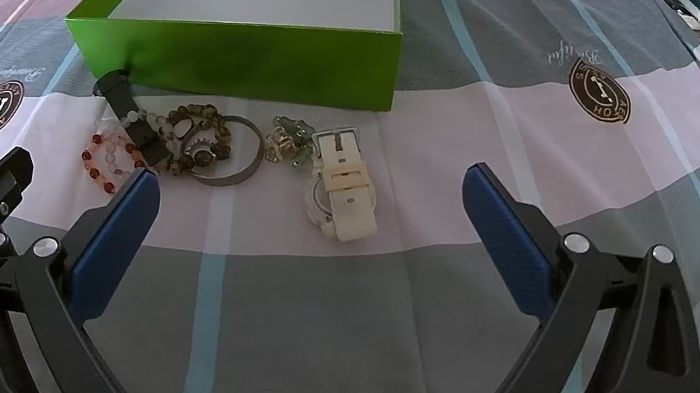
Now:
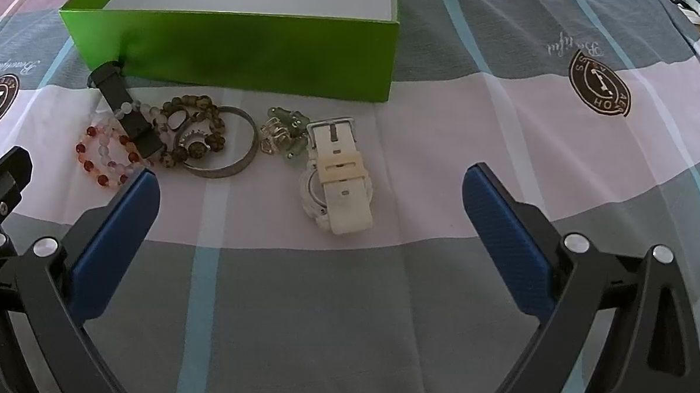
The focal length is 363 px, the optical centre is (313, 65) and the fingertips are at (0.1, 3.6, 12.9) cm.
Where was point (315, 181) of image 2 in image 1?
[320, 189]
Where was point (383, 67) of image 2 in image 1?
[386, 77]
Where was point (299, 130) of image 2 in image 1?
[303, 139]
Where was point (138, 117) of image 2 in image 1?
[144, 125]
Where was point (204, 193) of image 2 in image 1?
[210, 201]
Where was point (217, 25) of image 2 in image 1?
[222, 35]
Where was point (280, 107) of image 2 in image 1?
[285, 116]
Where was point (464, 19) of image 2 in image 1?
[465, 28]
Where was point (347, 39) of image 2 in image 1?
[351, 51]
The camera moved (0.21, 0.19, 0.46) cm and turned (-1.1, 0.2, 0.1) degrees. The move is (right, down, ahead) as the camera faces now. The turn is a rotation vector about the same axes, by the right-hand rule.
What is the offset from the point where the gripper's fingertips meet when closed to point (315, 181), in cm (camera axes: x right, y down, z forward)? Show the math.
Same point in image 1: (320, 189)
Lens distortion: small
Without the rotation = (320, 189) rotated by (1.1, -0.2, -0.1) degrees = (319, 181)
Parallax in x = 319 - 315 = 4 px, too small to triangulate
Depth ≈ 21.2 cm
Right of the camera ≈ 0.1 cm
Down from the camera ≈ 7.0 cm
Offset = (right, down, depth) - fingertips = (0.1, 7.0, 21.2) - (0.1, 3.6, 12.9) = (0.0, 3.4, 8.3) cm
Between the fingers? no
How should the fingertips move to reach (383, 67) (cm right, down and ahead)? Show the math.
Same point in image 1: (386, 77)
Lens distortion: small
Without the rotation = (386, 77) rotated by (1.1, -0.2, -0.1) degrees = (385, 70)
Parallax in y = 70 - 67 = 3 px, too small to triangulate
Depth ≈ 24.0 cm
Right of the camera = (x - centre x) · depth / focal length = (383 - 313) · 24.0 / 363 = 4.6 cm
Down from the camera = (y - centre y) · depth / focal length = (67 - 65) · 24.0 / 363 = 0.1 cm
Offset = (right, down, depth) - fingertips = (4.6, 0.1, 24.0) - (0.1, 3.6, 12.9) = (4.5, -3.5, 11.1) cm
Between the fingers? no
